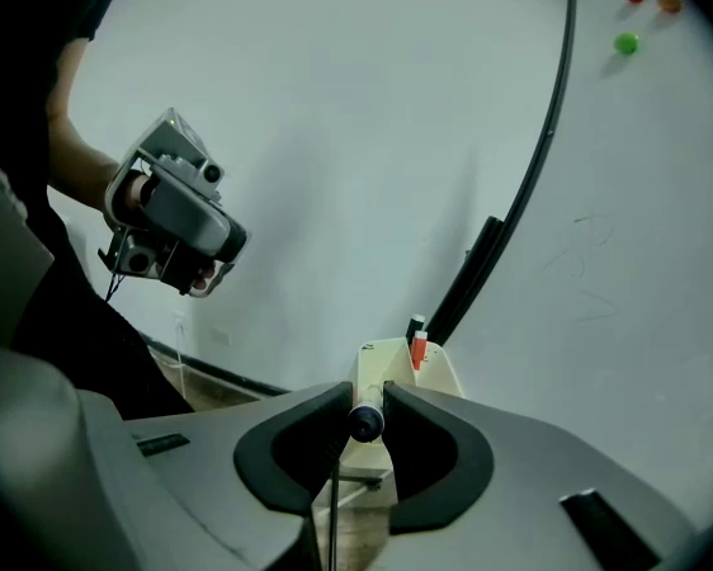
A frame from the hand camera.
shallower of the surface at <275, 362> and the whiteboard marker @ <367, 423>: whiteboard marker @ <367, 423>
the surface at <462, 314> camera distance (cm): 20.6
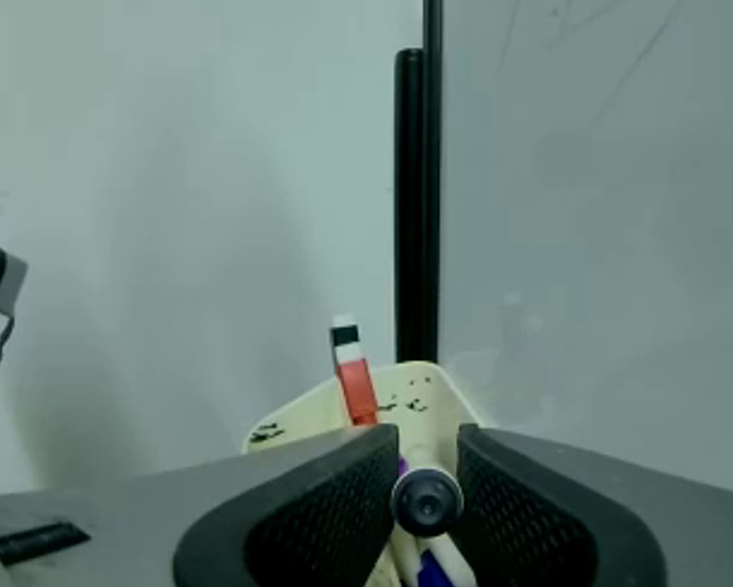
shallower of the surface at <130, 109> and the whiteboard marker @ <428, 504>: whiteboard marker @ <428, 504>
the black stand pole @ <414, 210> camera distance (cm): 18.2
